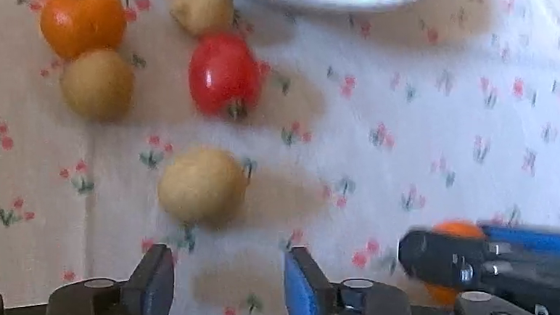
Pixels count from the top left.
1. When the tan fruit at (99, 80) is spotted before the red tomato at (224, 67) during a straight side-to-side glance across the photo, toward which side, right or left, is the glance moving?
Right
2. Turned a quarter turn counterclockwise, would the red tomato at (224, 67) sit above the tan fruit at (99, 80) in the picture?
Yes
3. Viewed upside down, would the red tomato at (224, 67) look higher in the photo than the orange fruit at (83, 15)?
Yes
